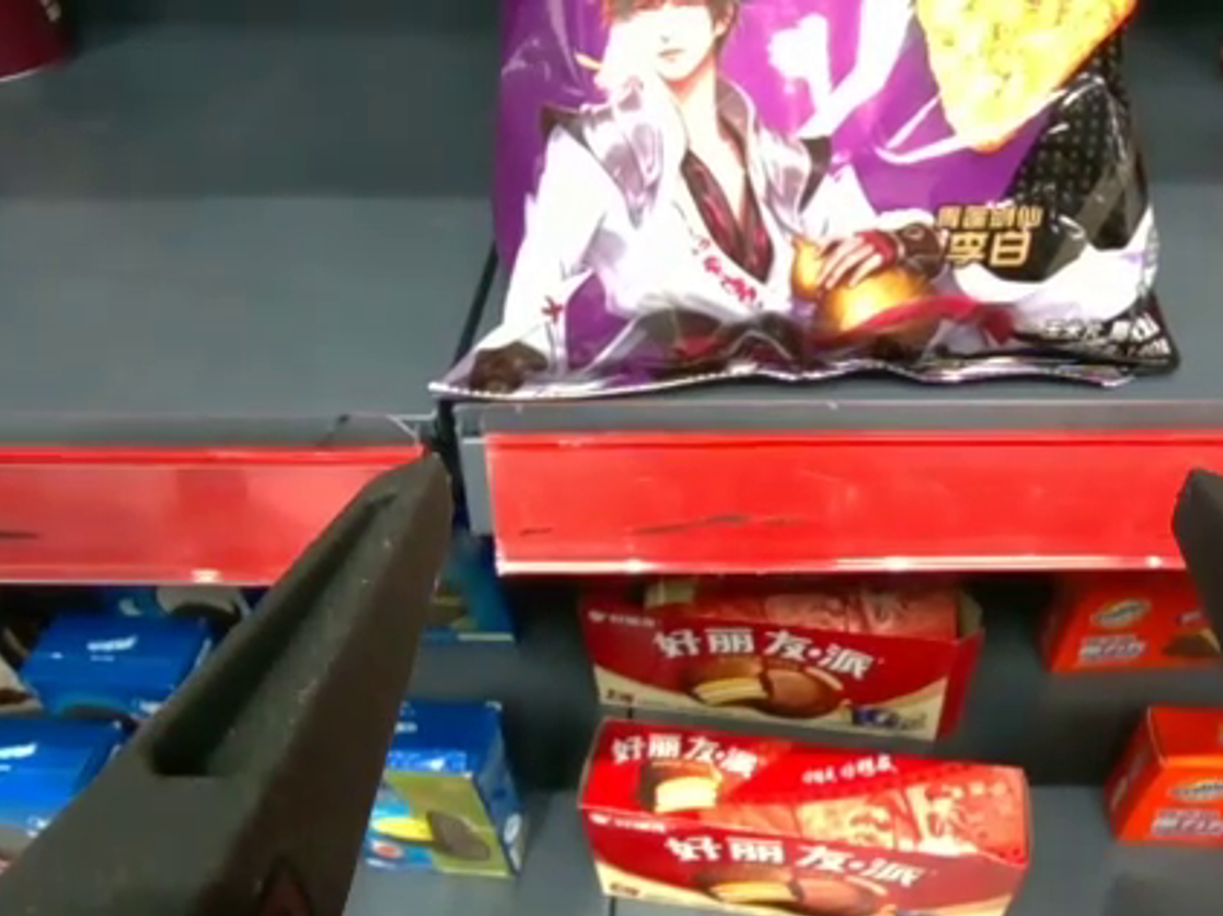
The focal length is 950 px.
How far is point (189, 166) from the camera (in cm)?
34.1
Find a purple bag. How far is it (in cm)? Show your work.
Pixel: (824, 192)
Edges: (497, 200), (1146, 200)
Size in the image = 1146 − 497 = 649 px
Actual size ≈ 15.5 cm
Depth = focal length × actual size / size in the image = 950 × 15.5 / 649 = 22.7 cm
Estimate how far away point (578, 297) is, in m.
0.22
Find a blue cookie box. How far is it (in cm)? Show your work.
Pixel: (108, 665)
Edges: (115, 713), (118, 618)
Size in the image = √((118 − 115)² + (713 − 618)²) = 95 px
Actual size ≈ 5.3 cm
Depth = focal length × actual size / size in the image = 950 × 5.3 / 95 = 53.0 cm
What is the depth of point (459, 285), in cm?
28.7
